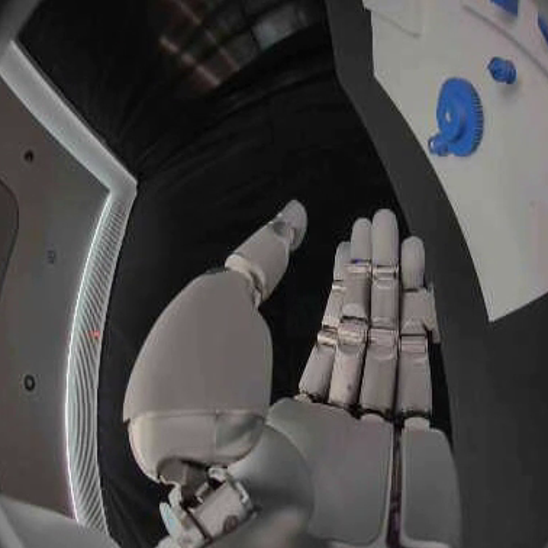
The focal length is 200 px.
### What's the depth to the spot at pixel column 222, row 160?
1052 mm

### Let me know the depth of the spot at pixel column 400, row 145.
256 mm

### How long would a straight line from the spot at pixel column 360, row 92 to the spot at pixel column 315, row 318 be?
516 mm

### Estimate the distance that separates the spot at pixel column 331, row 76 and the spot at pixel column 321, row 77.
62 mm

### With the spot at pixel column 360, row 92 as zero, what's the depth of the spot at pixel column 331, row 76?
595 mm

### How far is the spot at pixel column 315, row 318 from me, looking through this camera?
601 mm

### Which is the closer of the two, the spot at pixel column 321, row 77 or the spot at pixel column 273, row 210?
The spot at pixel column 273, row 210

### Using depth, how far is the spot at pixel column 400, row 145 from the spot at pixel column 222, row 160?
1002 mm

